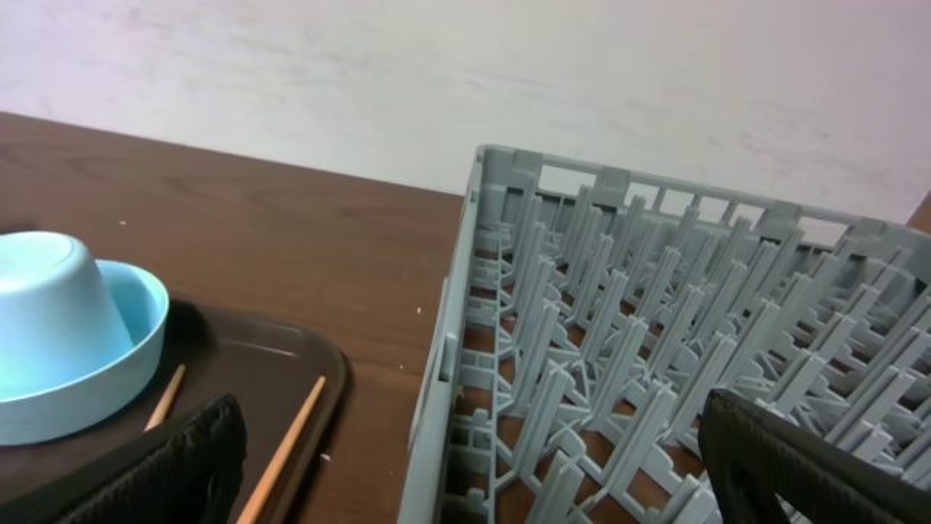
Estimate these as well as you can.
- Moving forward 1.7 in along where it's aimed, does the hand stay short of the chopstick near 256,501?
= Yes
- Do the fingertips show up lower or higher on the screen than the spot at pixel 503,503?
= Higher
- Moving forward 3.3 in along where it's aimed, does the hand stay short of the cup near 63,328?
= Yes
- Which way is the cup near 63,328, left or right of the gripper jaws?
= left
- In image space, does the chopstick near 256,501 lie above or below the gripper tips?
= Below
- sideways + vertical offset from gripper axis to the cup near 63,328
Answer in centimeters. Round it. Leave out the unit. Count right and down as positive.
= (-20, 6)
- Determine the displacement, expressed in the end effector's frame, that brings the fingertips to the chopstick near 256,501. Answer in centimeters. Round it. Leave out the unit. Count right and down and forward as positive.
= (-10, 13, 9)
